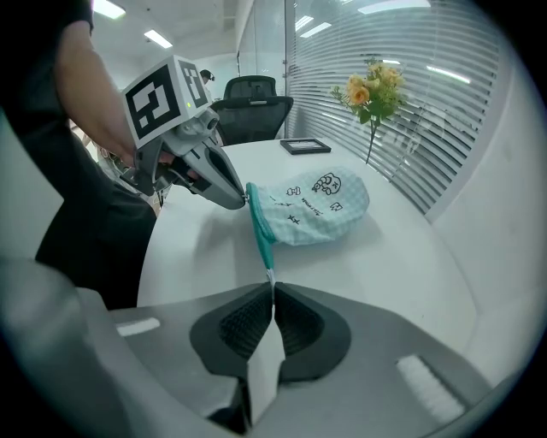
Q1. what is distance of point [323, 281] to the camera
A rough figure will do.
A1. 0.15 metres

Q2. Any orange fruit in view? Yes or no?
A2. No

